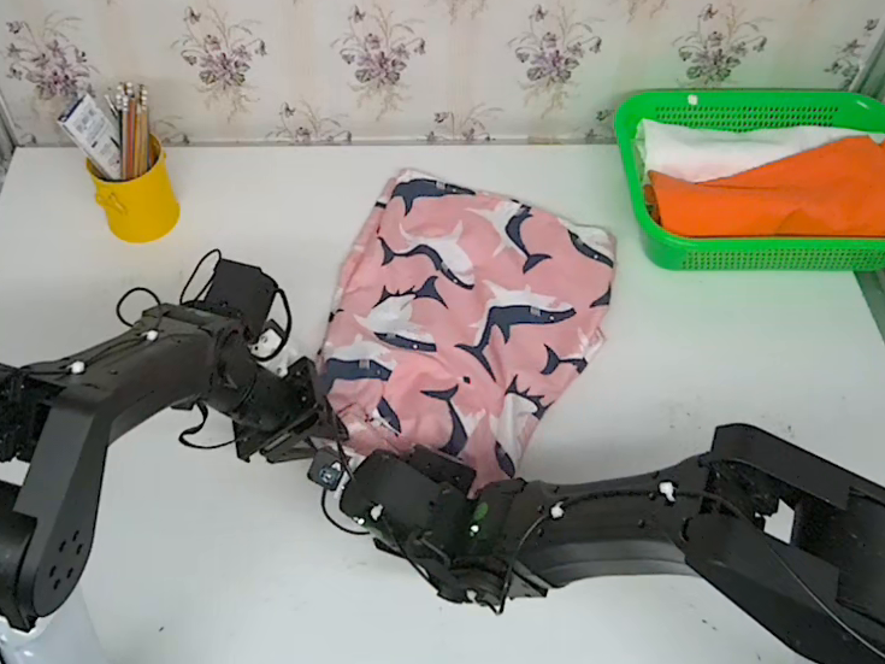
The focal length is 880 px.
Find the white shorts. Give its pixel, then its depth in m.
(672, 156), 1.119 m
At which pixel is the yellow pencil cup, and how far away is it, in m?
(143, 209), 1.062 m
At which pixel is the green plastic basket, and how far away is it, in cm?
(673, 252), 102.8 cm
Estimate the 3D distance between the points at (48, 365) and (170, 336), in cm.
11.9
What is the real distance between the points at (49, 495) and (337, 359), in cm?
50.6
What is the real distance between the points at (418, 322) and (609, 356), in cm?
22.5
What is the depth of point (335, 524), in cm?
78.7
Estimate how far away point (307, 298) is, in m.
1.06
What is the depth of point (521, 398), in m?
0.95
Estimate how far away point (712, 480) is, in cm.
52.0
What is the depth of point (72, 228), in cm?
113.5
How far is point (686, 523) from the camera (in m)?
0.50
